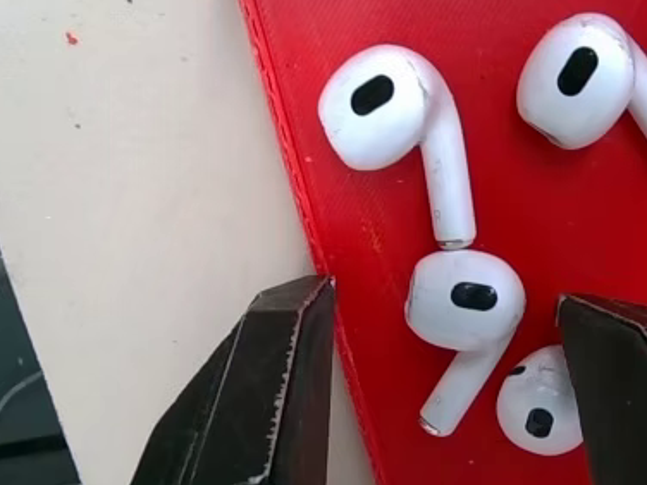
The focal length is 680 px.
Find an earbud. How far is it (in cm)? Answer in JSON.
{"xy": [388, 104], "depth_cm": 9.3}
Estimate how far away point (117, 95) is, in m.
0.106
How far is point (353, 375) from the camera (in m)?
0.113
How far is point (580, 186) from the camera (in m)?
0.109
